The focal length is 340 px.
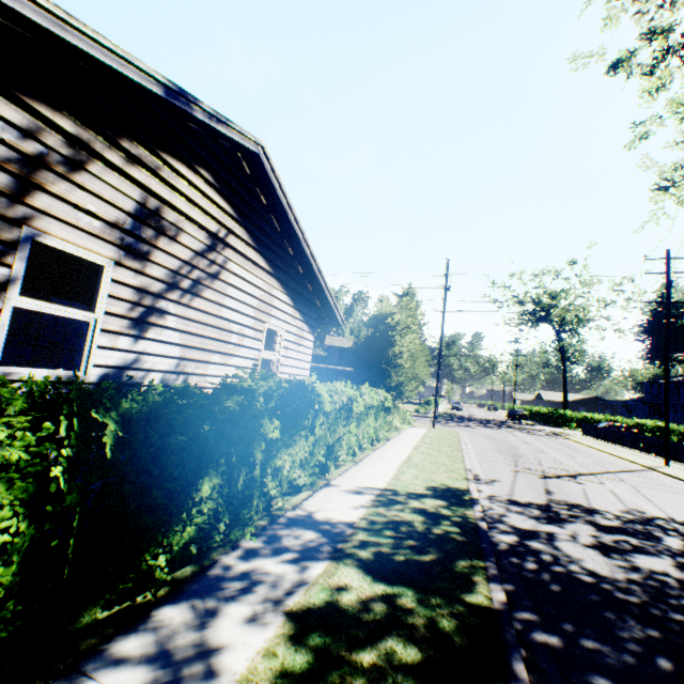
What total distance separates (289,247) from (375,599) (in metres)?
7.83

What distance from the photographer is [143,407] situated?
3.23m

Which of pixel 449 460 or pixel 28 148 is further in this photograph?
pixel 449 460

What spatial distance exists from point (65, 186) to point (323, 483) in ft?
22.1

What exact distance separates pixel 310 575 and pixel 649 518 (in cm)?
905

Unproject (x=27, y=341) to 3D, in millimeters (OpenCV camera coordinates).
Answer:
(-11209, -19, 12180)

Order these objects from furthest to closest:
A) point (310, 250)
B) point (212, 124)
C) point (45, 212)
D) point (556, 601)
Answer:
point (310, 250) → point (212, 124) → point (556, 601) → point (45, 212)

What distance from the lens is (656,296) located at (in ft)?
257

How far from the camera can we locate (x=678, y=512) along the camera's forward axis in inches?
363

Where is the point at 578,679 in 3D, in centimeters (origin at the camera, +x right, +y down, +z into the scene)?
(212, 302, 307)

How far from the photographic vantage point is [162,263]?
534cm

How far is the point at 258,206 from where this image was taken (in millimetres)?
7660

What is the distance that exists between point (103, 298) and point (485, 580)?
6105 mm

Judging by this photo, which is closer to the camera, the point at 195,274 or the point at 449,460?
the point at 195,274

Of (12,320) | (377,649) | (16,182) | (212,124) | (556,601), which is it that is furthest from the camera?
(12,320)

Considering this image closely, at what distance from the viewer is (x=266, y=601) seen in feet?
11.3

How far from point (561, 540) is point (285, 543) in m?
5.13

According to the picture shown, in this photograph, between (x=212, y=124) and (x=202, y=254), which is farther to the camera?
(x=202, y=254)

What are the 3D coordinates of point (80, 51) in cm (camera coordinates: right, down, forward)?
(-275, -305, 360)

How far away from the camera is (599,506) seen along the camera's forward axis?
350 inches

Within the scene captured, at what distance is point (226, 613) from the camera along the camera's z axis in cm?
319

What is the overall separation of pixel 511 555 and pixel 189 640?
4.80 meters

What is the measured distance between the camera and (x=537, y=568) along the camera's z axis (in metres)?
5.09
